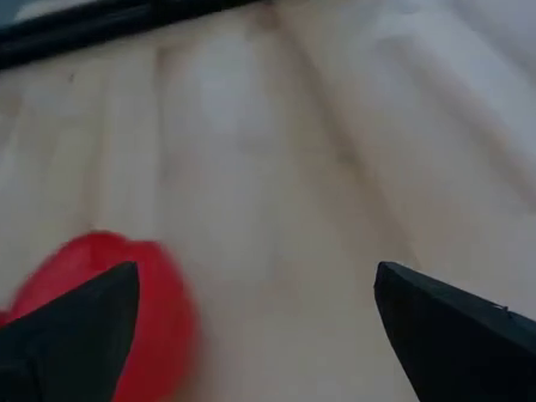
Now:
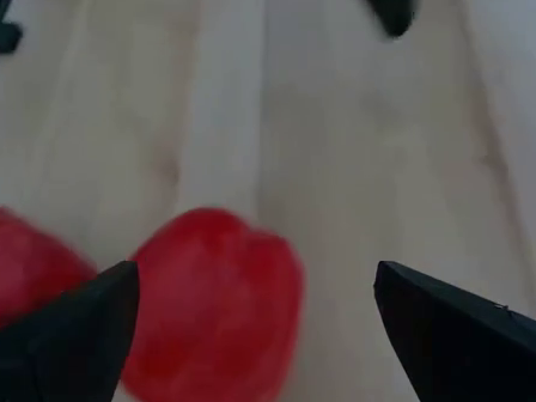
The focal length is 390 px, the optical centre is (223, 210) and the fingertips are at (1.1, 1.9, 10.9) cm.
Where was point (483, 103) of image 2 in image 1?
[333, 118]
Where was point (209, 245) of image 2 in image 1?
[88, 258]
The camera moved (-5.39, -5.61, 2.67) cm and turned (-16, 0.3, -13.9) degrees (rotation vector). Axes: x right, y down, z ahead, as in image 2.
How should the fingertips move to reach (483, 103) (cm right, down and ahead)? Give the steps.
Same point in image 1: (333, 118)
Lens distortion: small
Without the rotation = (333, 118) rotated by (16, -0.3, 13.9) degrees = (377, 27)
Parallax in x = 377 − 483 = -106 px
Pixels from centre = 377 − 223 = 154 px
Depth = (focal length × move right − pixels from centre × move ahead) ÷ parallax = (390 × (-5.39) − 154 × 2.67) ÷ (-106) = (-2102.1 − 411.18) ÷ (-106) = -2513.28 ÷ (-106) = 23.7 cm
Right of the camera ≈ 16.0 cm
Down from the camera ≈ -6.6 cm
Offset = (right, down, depth) − fingertips = (16.0, -6.6, 23.7) − (1.1, 1.9, 10.9) = (14.9, -8.5, 12.8) cm
Is that point where the fingertips would close? no
